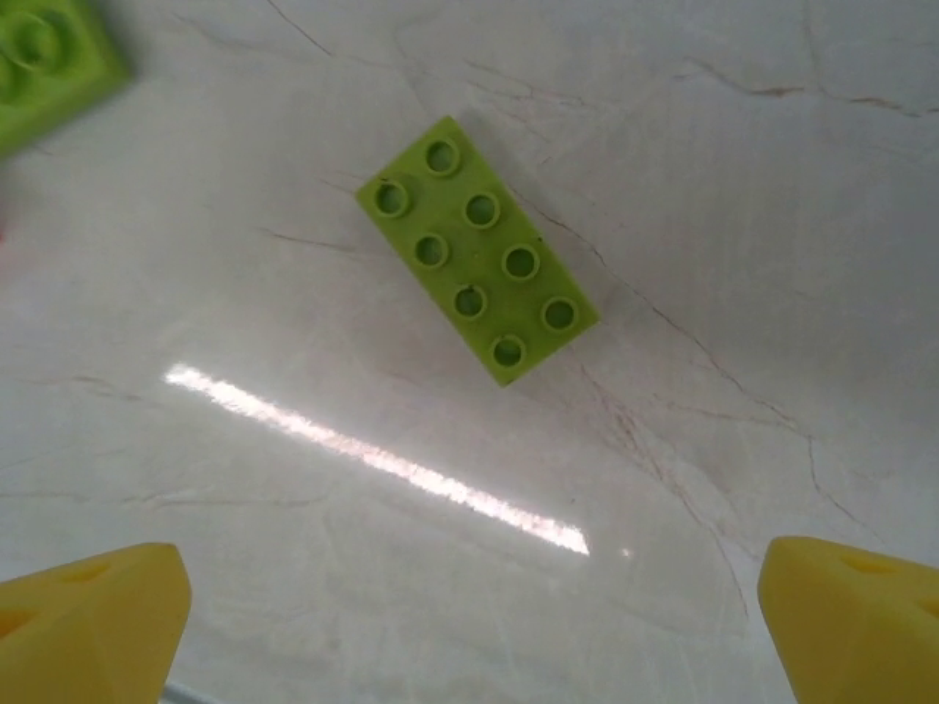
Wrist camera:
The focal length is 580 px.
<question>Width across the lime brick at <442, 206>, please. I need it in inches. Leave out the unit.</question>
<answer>1.2</answer>
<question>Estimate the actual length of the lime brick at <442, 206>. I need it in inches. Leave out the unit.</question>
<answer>2.5</answer>
